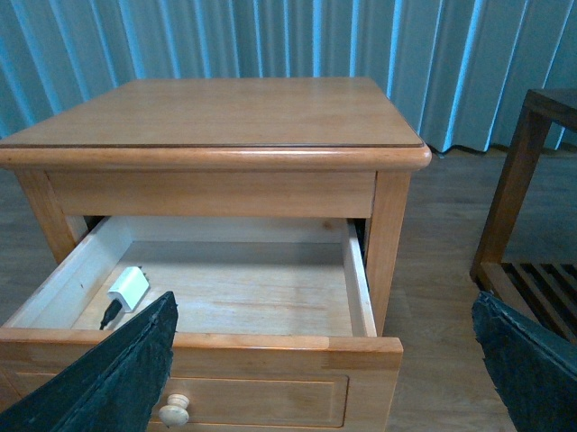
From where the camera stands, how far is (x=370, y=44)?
1507mm

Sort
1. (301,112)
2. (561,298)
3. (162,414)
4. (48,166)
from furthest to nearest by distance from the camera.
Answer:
(561,298), (301,112), (48,166), (162,414)

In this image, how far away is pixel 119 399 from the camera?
0.239 ft

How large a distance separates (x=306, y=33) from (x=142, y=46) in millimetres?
672

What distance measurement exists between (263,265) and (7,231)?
1065mm

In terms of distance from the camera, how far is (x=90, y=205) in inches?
16.98

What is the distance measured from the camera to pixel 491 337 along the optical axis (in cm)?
9.0

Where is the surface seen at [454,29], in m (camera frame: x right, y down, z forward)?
(0.688, -0.797, 1.476)

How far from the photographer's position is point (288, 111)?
49.7 cm

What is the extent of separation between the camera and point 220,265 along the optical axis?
523 mm

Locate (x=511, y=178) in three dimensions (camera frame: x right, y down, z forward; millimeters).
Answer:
(486, -92, 778)

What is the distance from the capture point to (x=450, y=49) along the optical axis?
1.52 metres

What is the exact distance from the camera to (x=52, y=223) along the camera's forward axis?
446 mm

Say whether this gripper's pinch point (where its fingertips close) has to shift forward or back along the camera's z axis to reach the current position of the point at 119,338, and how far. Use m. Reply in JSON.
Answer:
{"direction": "back", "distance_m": 0.022}

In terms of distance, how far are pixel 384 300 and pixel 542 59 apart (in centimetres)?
159.7

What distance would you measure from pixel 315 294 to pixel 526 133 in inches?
22.85

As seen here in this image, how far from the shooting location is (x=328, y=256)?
21.08 inches

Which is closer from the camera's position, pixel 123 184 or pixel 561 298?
pixel 123 184

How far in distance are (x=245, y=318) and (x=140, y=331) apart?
36.9 centimetres

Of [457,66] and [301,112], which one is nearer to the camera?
[301,112]

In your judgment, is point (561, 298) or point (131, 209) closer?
point (131, 209)

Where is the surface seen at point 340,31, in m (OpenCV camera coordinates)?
(0.210, -0.784, 1.471)

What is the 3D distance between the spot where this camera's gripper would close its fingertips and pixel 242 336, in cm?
20.1

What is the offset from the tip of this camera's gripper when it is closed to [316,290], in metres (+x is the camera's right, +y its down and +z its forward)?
(0.029, 0.070, 0.375)

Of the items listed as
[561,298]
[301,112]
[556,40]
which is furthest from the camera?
[556,40]

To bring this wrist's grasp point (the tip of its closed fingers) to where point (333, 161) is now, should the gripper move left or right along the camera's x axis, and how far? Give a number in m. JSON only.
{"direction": "right", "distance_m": 0.038}

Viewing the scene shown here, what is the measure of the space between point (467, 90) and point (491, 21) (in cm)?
28.0
